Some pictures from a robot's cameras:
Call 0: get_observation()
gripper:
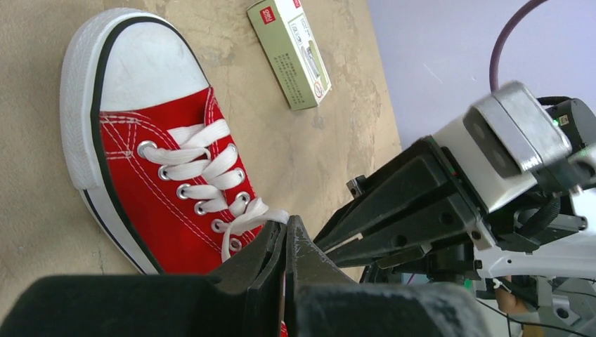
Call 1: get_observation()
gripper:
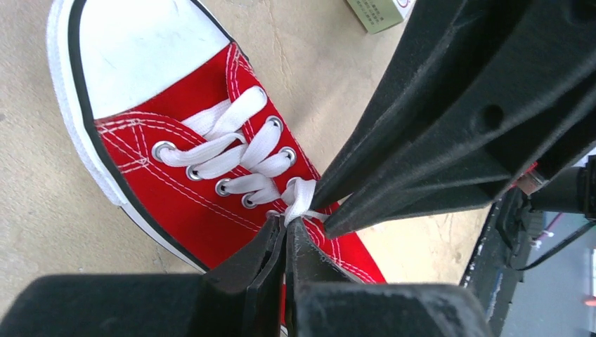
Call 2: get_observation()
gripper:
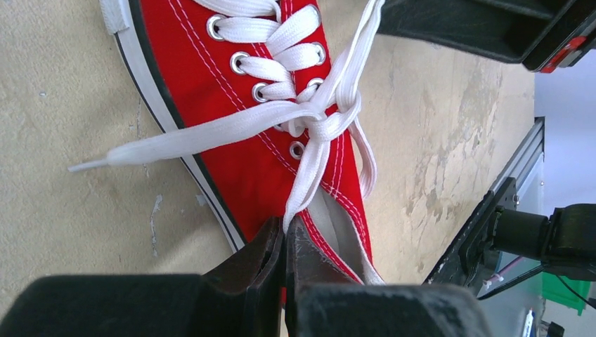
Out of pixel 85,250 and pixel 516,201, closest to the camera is pixel 85,250.
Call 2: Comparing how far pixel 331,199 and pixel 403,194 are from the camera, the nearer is pixel 331,199.
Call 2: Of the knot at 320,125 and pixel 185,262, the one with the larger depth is pixel 185,262.
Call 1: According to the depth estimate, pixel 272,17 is 20 cm from the camera.
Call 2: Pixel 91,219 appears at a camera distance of 13 cm.
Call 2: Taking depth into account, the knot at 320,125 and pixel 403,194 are 20 cm apart.
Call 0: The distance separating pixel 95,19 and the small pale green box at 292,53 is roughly 18 cm.
